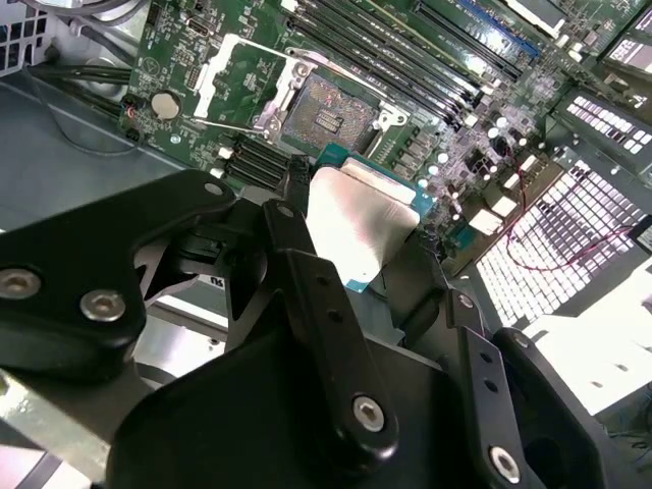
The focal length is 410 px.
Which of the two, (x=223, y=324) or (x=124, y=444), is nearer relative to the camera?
(x=124, y=444)

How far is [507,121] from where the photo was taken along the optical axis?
0.308 meters

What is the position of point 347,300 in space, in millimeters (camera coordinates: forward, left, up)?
(84, -5, -12)

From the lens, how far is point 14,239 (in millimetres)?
63

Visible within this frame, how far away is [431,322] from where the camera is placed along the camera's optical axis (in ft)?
0.388

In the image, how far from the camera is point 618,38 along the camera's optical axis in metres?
0.272

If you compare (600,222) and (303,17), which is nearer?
(600,222)

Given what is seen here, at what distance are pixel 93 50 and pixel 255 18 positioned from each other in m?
0.131

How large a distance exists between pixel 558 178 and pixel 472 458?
287 mm

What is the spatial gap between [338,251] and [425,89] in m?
0.191

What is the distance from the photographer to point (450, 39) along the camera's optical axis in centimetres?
27.3

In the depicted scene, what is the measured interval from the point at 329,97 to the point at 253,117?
61 millimetres

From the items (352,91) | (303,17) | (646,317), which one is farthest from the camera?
(646,317)

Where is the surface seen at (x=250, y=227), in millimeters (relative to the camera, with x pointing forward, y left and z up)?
(105, 19, 4)

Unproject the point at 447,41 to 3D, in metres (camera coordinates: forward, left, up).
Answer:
(0.274, -0.084, 0.137)

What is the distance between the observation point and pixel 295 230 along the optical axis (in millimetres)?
102

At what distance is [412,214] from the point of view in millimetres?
147

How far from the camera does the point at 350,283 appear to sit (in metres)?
0.166

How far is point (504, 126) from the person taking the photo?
0.309 meters

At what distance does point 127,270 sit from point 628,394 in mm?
678

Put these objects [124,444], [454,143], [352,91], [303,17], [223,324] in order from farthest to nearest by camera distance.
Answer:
[454,143], [352,91], [303,17], [223,324], [124,444]

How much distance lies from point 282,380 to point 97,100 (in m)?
0.333

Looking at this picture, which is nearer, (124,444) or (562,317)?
(124,444)
